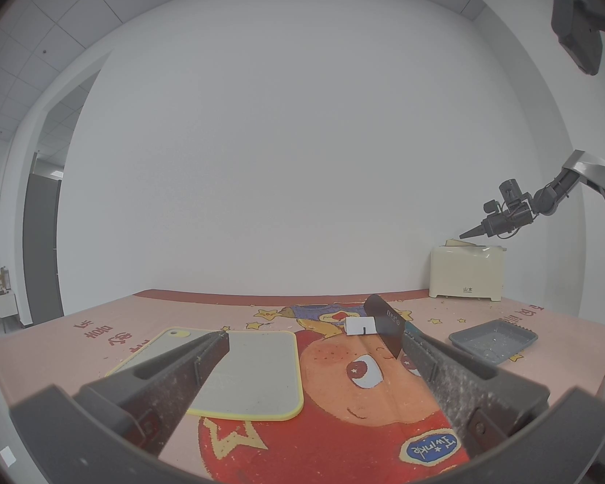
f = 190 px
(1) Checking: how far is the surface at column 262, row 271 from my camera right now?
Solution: 601 mm
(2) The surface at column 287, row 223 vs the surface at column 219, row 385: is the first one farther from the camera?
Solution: yes
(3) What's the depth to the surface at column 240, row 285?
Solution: 600 mm
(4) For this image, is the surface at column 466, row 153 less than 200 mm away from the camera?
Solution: no
